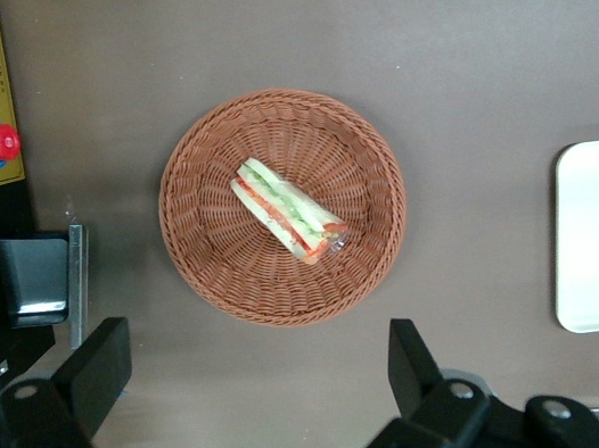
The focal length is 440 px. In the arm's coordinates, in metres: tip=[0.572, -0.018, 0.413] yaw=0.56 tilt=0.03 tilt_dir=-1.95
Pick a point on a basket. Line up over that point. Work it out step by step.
Basket: pixel (304, 133)
Spot straight below the gripper: (290, 169)
Error right in the picture ~ 0.018 m
Error up in the picture ~ 0.044 m
Picture right, in the arm's axes = (cos(yaw), sin(yaw)) = (cos(0.56), sin(0.56)) = (0.847, 0.531)
Picture up, in the arm's axes = (-sin(yaw), cos(yaw)) = (-0.531, 0.847)
Move = error right * picture right + error up * picture up = 0.018 * (0.847, 0.531) + 0.044 * (-0.531, 0.847) = (-0.008, 0.047) m
Goal = tip + move = (0.572, -0.018) + (-0.008, 0.047) = (0.564, 0.029) m
Length of the move = sqrt((-0.008)**2 + 0.047**2) = 0.048 m
Lined up before the move (within 0.02 m)? 0.048 >= 0.02, so no
